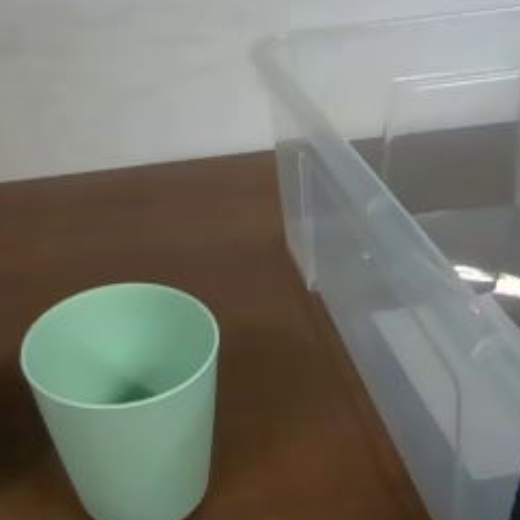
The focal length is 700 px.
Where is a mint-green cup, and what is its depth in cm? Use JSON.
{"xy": [123, 344], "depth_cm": 31.5}
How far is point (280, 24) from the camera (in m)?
0.586
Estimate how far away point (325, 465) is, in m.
0.316
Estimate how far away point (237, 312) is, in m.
0.423
